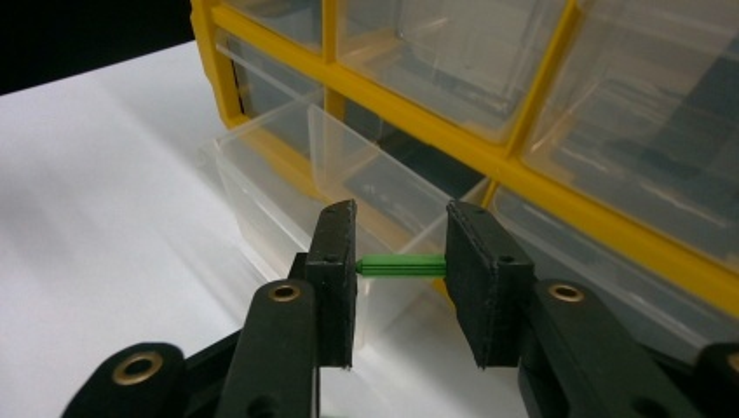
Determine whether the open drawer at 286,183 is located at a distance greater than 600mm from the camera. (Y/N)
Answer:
N.
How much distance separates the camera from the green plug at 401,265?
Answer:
Relative to the camera, the green plug at 401,265 sits at a depth of 91mm.
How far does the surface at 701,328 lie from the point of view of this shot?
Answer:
The depth at the surface at 701,328 is 148mm.
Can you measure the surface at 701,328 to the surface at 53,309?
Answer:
The distance of the surface at 701,328 from the surface at 53,309 is about 343mm.
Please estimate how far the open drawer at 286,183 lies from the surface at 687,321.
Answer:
The open drawer at 286,183 and the surface at 687,321 sit about 264mm from each other.
